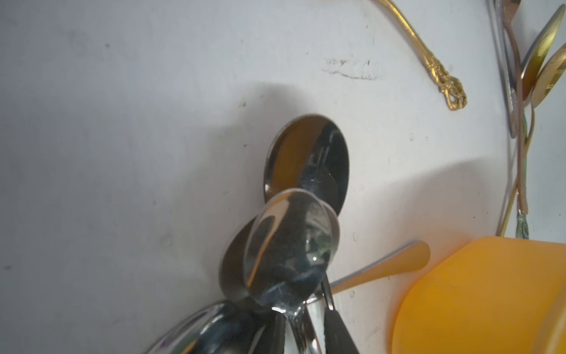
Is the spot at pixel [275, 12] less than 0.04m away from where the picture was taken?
No
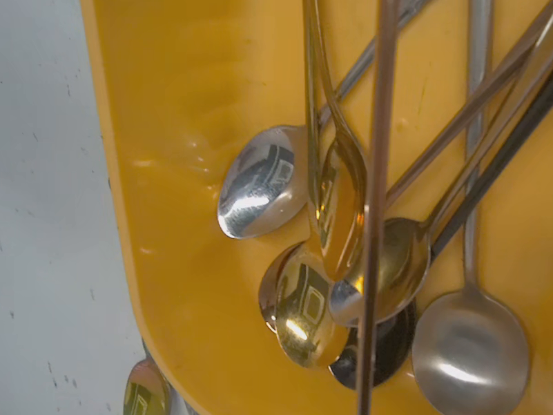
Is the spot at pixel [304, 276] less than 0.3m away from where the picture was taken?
Yes
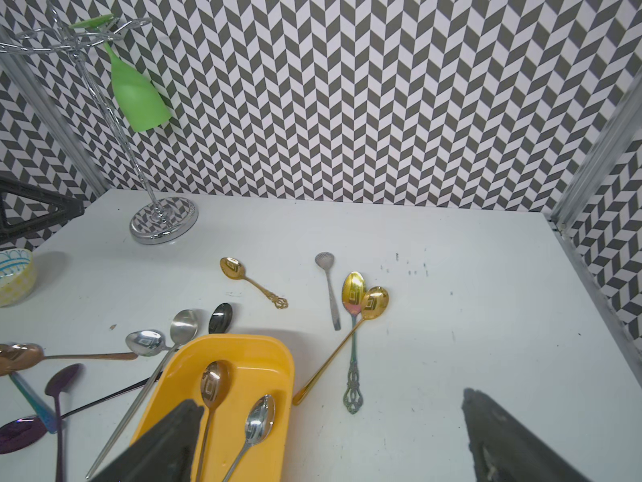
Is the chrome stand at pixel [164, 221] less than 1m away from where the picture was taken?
Yes
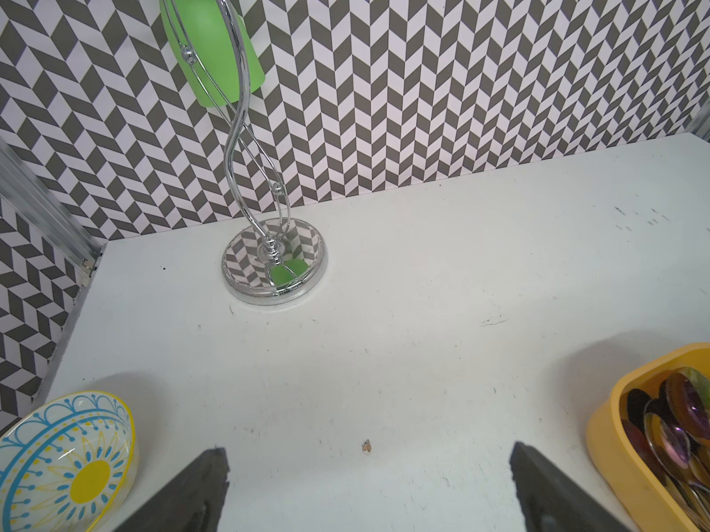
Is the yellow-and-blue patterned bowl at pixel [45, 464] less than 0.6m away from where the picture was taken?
Yes
